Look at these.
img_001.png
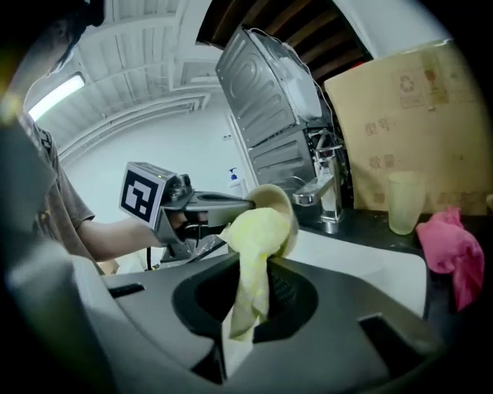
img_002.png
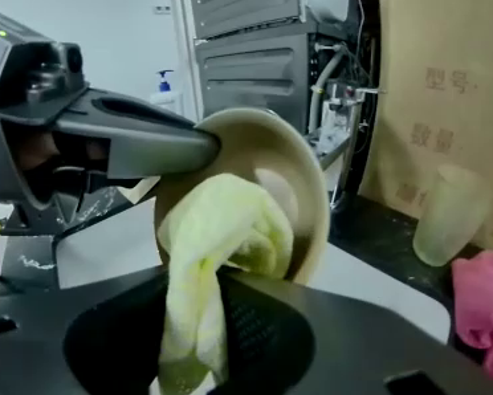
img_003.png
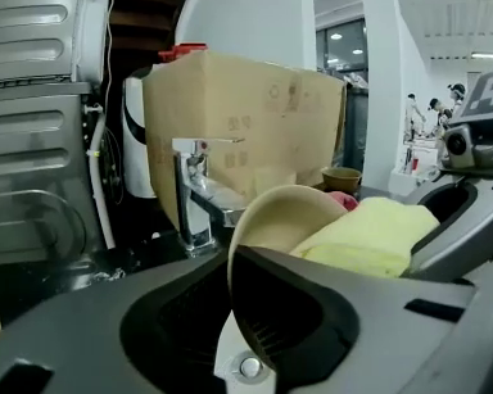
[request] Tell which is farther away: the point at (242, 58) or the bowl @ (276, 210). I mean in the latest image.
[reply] point at (242, 58)
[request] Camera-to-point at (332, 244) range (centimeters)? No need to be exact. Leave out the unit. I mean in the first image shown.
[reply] 19
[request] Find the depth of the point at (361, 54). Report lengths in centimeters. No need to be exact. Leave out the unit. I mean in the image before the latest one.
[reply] 71
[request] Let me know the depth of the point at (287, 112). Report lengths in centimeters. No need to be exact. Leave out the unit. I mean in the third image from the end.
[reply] 50
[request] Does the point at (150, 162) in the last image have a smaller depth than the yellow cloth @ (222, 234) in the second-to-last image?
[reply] no
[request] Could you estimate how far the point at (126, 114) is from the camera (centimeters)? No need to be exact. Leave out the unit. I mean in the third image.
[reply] 100
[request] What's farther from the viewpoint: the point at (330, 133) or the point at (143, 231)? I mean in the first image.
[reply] point at (330, 133)
